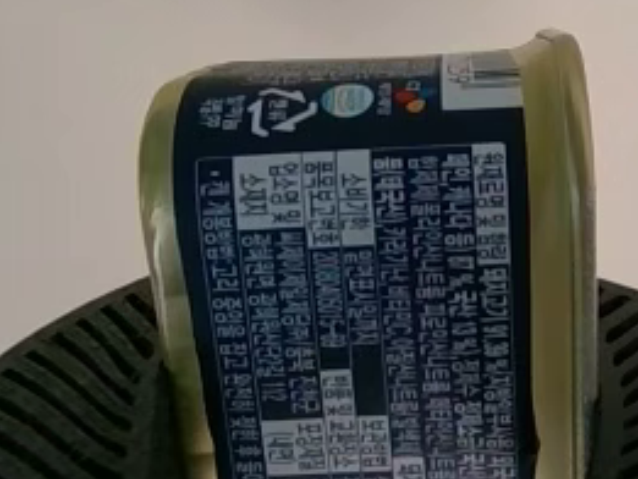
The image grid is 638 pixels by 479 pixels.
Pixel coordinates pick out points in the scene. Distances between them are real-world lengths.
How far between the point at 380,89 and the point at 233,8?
18.8 centimetres

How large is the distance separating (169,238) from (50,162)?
175mm

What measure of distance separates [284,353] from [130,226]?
197mm

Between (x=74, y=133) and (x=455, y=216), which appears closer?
(x=455, y=216)

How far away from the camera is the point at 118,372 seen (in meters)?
0.12

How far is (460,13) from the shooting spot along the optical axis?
34.0 cm

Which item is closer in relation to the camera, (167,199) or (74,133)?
(167,199)

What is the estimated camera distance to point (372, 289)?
0.11 m

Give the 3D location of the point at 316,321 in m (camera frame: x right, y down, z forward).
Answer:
(0.000, 0.009, 0.108)

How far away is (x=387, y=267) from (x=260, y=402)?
0.072ft

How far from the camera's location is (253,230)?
0.352ft

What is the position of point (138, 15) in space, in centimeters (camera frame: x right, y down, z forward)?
(-4.7, -6.0, 26.9)

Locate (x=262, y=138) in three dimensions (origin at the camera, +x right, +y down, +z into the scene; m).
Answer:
(-0.006, -0.011, 0.106)

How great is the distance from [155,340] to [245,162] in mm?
27

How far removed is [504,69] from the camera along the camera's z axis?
10.6 cm

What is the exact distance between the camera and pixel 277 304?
0.357ft

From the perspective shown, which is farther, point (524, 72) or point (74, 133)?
point (74, 133)

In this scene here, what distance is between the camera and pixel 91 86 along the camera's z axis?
0.889 ft

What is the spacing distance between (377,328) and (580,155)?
0.03 metres

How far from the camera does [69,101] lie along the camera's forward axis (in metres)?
0.27

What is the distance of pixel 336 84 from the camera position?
10.8cm
